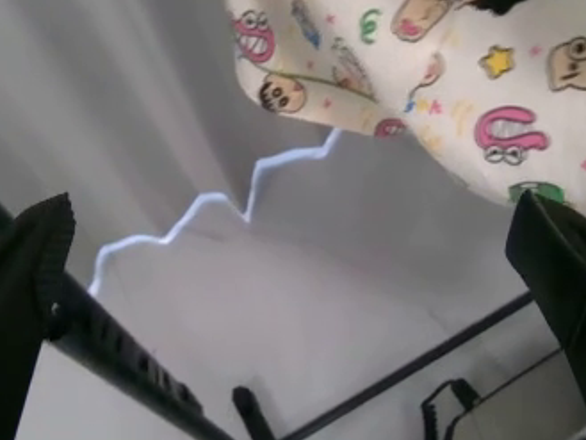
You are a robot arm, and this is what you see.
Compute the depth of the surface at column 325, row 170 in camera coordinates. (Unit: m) It's roughly 1.323m from the lens.
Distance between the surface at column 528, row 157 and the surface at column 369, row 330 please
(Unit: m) 0.704m or so.
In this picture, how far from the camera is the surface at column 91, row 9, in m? Maybe 0.896m.
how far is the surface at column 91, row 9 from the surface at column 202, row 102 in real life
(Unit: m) It comes to 0.282m.
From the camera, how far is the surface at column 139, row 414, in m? I'd say 1.091m.
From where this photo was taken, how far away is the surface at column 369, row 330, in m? I'd say 1.105m.
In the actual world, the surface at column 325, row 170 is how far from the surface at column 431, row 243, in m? It comes to 0.296m.
